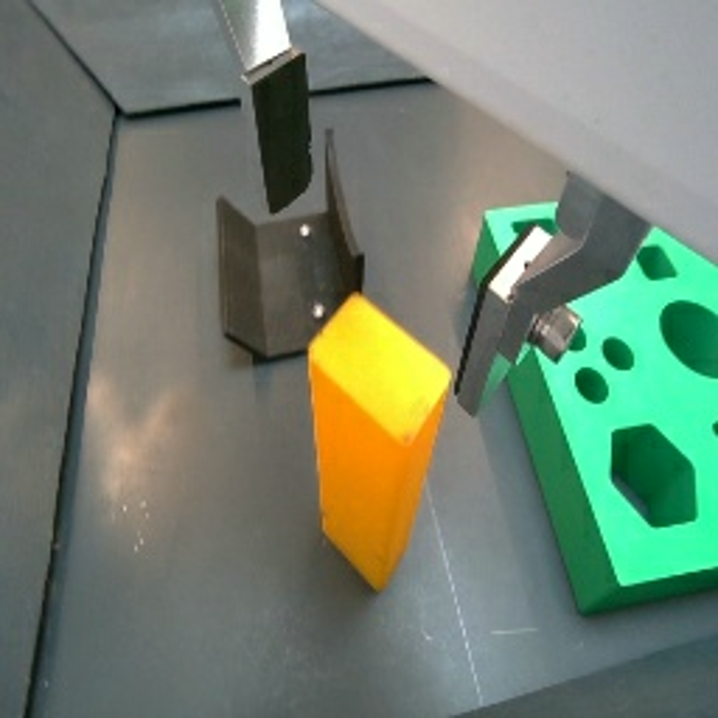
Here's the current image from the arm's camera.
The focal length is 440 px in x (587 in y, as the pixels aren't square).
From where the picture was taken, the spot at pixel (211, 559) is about 0.285 metres away.
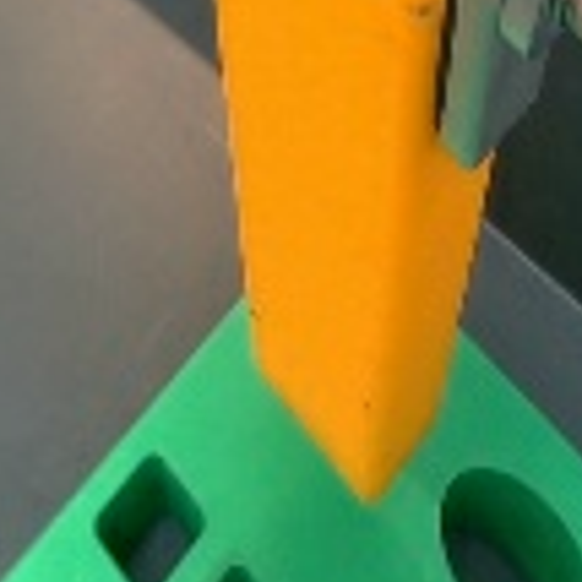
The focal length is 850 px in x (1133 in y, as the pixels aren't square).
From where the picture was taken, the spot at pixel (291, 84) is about 0.157 metres away.
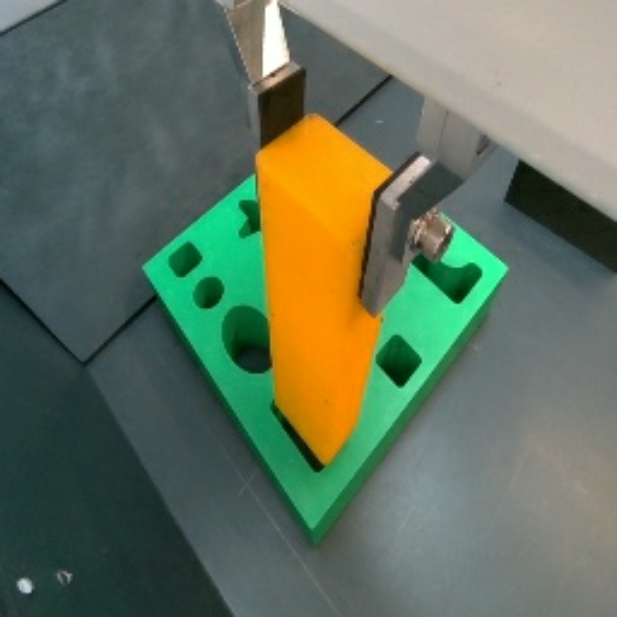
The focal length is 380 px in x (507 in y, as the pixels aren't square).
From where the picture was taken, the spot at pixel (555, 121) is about 0.061 metres away.
